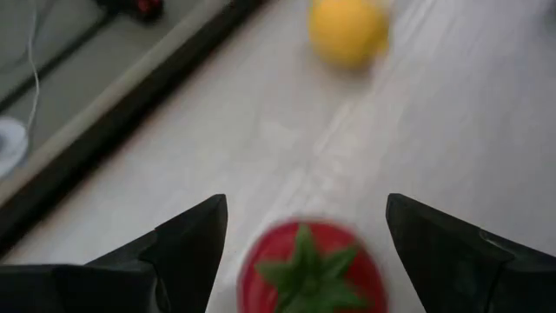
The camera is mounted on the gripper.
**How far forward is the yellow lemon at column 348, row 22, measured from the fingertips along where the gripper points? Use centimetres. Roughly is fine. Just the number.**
12

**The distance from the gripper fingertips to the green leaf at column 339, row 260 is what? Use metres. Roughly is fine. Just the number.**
0.02

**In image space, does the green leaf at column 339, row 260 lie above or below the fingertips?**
Below

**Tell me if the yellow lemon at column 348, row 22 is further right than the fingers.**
Yes

